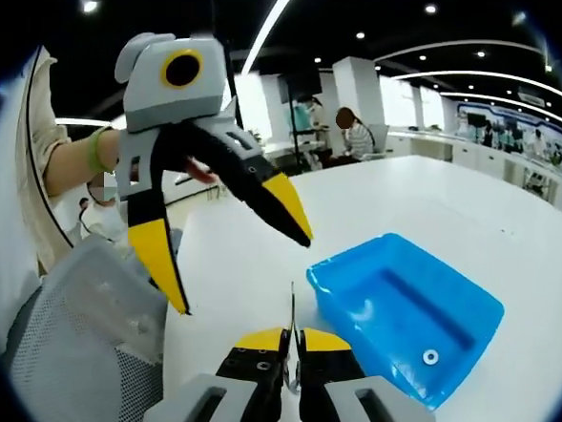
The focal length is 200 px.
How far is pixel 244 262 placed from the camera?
1.014 ft

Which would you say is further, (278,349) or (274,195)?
(274,195)

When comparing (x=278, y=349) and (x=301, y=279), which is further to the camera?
(x=301, y=279)

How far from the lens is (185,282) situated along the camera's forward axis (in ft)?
0.931

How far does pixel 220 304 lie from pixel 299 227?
0.580 feet

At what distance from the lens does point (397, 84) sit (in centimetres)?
405.1

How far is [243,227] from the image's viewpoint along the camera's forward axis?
428 millimetres

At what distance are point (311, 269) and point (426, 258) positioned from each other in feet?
0.399

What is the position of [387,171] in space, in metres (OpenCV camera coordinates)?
(0.393, -0.156, 0.665)

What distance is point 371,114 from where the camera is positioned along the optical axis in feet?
10.937

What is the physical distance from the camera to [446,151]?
2.549 meters

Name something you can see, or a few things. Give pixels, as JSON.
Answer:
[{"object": "grey mesh chair", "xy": [73, 369]}]

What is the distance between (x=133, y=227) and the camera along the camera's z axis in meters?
0.087

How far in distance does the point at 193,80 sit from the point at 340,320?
0.214 meters

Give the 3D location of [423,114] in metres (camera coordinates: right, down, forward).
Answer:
(4.259, -3.136, 4.517)

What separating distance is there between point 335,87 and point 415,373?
16.715 ft

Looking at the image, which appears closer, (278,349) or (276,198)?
(278,349)

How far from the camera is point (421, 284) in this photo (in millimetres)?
168
